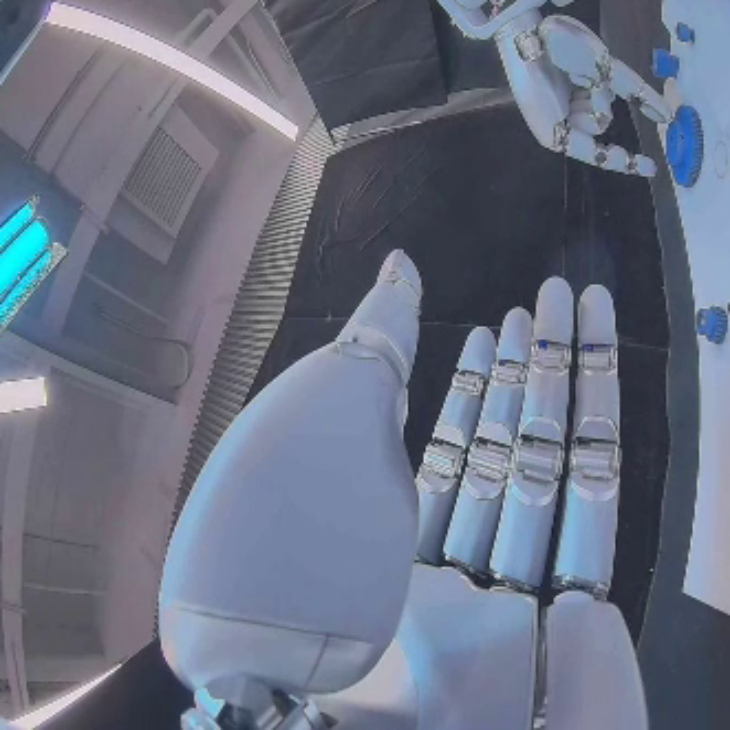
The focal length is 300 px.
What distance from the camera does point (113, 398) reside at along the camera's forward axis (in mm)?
1444

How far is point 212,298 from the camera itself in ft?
5.780

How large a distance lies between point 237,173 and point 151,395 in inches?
57.45

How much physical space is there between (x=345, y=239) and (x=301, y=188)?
553 millimetres

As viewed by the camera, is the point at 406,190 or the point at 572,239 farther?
the point at 406,190

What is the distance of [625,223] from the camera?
58.0cm

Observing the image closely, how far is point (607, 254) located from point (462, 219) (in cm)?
43.4

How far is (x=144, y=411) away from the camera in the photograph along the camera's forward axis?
1.601 m

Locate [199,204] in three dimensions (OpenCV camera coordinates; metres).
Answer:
(-1.248, -0.981, 1.961)

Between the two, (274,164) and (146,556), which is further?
(274,164)

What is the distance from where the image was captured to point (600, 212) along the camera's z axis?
2.040 feet

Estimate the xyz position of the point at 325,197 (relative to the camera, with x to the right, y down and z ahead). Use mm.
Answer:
(-185, -618, 1295)

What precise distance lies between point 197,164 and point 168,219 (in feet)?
1.339

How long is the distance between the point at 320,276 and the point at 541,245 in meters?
0.795

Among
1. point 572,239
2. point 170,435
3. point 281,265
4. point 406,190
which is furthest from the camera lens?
point 170,435

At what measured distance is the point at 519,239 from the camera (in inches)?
29.13

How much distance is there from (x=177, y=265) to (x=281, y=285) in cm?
115.6

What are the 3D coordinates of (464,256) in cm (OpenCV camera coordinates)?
(28.7, -25.7, 82.4)

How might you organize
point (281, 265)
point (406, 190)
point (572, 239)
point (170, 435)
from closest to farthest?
point (572, 239) → point (406, 190) → point (281, 265) → point (170, 435)

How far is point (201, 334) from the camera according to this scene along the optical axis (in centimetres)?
173.9

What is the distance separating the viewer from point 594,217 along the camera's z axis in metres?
0.631

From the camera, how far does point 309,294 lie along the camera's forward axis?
1.173 meters

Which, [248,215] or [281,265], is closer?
[281,265]
